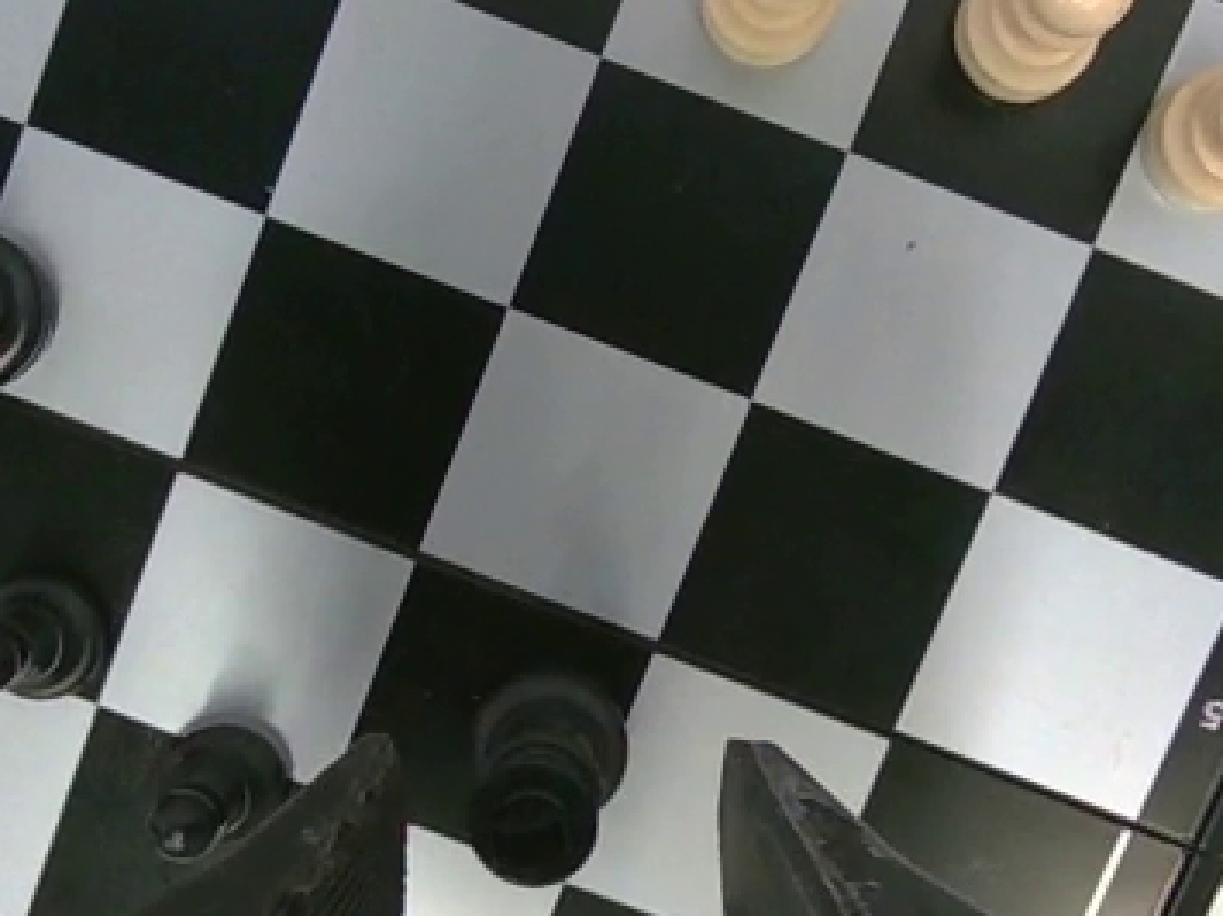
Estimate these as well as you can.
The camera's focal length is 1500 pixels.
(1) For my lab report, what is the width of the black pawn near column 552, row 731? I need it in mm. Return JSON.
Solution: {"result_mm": 16}
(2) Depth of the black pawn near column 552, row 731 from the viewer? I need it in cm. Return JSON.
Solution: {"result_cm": 17.7}
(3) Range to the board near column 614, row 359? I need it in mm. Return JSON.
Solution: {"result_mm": 182}
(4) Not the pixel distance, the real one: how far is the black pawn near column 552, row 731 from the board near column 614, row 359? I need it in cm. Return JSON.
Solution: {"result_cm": 4.6}
